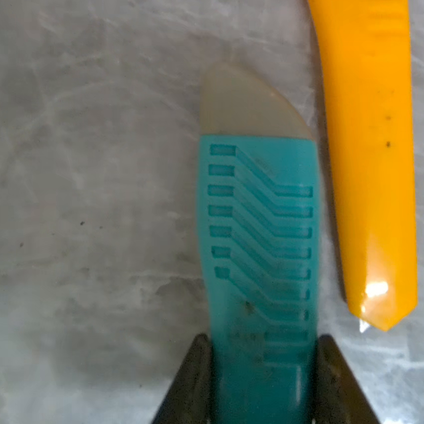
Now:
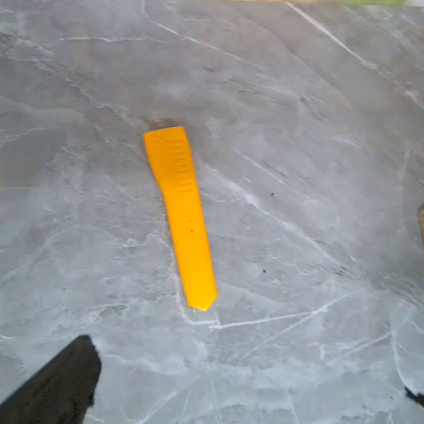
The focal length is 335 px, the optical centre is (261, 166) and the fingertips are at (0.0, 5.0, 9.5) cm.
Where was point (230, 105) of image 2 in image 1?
out of view
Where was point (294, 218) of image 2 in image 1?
out of view
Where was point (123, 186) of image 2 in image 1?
[224, 2]
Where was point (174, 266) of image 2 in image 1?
[324, 215]
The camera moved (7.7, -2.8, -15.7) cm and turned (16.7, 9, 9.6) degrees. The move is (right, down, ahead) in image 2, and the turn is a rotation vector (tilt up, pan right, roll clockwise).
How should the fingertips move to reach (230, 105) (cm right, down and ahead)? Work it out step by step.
In image 1: out of view, so can't triangulate
Depth: about 32.0 cm
Right of the camera: about -2.9 cm
Down from the camera: about -5.5 cm
Offset = (right, down, depth) - fingertips = (-2.9, -5.5, 32.0) - (0.0, 5.0, 9.5) = (-2.9, -10.5, 22.5) cm
Between the fingers? no
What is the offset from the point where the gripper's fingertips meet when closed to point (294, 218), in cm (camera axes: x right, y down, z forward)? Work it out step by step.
In image 1: out of view, so can't triangulate
Depth: about 29.9 cm
Right of the camera: about 2.9 cm
Down from the camera: about 4.3 cm
Offset = (right, down, depth) - fingertips = (2.9, 4.3, 29.9) - (0.0, 5.0, 9.5) = (2.9, -0.7, 20.4) cm
Between the fingers? no
